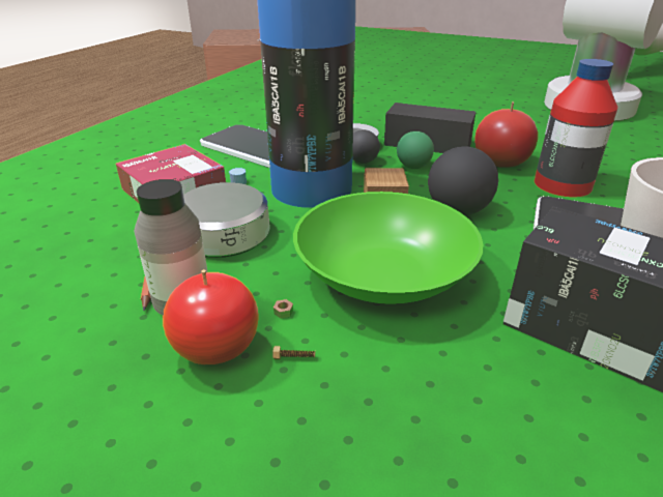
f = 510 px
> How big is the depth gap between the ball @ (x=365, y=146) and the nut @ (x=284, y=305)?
approximately 0.200 m
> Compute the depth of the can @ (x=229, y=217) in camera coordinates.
approximately 0.431 m
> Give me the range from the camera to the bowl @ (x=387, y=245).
approximately 0.450 m
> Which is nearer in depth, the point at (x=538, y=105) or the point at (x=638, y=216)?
the point at (x=638, y=216)
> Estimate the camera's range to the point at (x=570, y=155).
approximately 0.515 m
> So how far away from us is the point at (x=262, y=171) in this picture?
approximately 0.593 m
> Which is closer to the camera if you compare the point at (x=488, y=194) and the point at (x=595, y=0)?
the point at (x=488, y=194)
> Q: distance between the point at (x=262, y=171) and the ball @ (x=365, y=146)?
approximately 0.123 m
